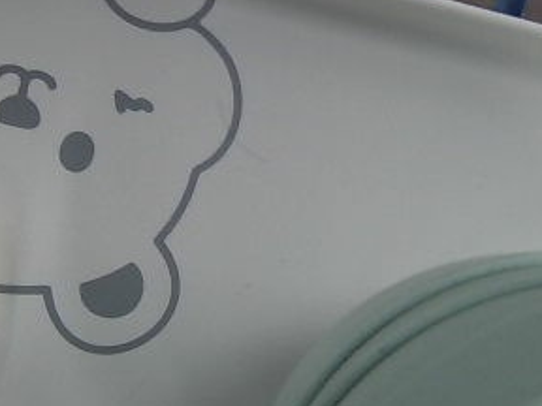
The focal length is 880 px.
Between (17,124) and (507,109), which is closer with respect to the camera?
(17,124)

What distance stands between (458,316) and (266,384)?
0.064 meters

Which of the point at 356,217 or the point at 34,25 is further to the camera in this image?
the point at 356,217

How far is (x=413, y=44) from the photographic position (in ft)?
0.785

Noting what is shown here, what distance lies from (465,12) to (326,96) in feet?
0.146

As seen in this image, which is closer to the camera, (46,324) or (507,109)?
(46,324)

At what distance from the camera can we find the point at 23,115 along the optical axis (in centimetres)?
22.1

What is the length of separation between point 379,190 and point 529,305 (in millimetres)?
60

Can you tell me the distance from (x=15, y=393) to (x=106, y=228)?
4.8cm

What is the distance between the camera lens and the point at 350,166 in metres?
0.239

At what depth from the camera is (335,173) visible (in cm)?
23.9

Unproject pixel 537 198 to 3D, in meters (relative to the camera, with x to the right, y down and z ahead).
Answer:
(0.075, -0.002, 0.251)

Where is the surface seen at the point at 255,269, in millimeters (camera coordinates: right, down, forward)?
(-4, 18, 237)

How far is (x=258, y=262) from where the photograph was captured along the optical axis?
237 millimetres

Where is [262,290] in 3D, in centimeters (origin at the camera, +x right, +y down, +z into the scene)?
(-0.2, 2.3, 23.8)

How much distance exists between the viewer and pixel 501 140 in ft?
0.812

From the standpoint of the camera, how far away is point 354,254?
0.242 metres

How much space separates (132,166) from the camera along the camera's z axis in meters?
0.228

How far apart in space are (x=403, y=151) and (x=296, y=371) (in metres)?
0.066

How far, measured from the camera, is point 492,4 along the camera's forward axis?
24.5 centimetres
